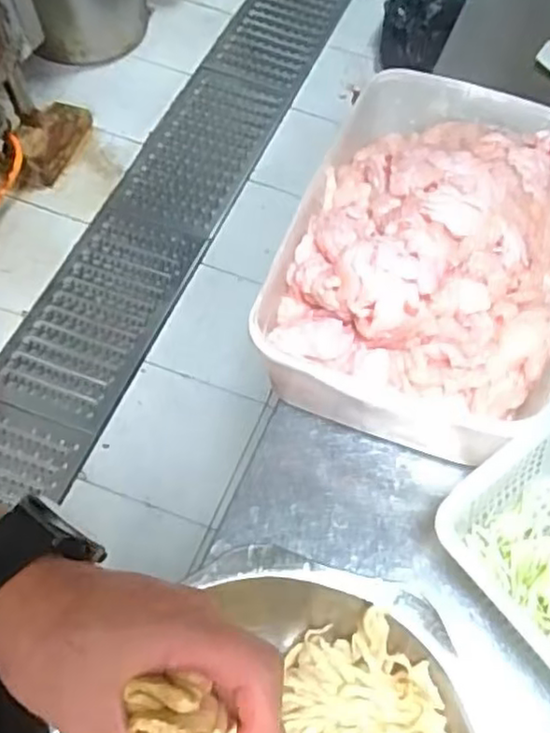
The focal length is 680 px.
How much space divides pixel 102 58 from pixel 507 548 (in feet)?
6.04

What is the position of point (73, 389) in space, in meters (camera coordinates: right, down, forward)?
(-0.438, 0.053, 1.538)

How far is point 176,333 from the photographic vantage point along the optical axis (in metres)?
1.60

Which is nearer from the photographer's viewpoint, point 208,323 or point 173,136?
point 208,323

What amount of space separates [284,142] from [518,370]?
4.604 ft

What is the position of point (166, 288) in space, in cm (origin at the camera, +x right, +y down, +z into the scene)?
(-25.6, -18.7, 167.8)

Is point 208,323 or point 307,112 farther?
point 307,112

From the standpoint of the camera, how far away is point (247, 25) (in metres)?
2.07

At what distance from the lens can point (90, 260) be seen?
1710mm

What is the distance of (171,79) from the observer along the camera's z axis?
6.449 feet

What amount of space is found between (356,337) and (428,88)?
306 mm

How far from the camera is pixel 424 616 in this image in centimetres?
50.0

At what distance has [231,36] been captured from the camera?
6.633 feet

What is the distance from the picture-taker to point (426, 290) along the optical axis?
23.46 inches

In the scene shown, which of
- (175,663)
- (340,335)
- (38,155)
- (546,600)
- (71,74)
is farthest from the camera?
(71,74)

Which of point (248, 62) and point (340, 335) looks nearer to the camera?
point (340, 335)

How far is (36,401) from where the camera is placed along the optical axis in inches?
60.10

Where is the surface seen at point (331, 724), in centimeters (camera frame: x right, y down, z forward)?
(4.3, 27.4, 50.6)

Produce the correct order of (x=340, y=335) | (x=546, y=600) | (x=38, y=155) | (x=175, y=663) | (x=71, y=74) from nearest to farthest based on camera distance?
(x=175, y=663) < (x=546, y=600) < (x=340, y=335) < (x=38, y=155) < (x=71, y=74)

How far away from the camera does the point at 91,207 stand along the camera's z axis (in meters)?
1.76

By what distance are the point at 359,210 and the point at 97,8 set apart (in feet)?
5.15

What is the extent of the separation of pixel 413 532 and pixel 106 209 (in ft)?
4.53

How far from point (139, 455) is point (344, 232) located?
0.98 meters
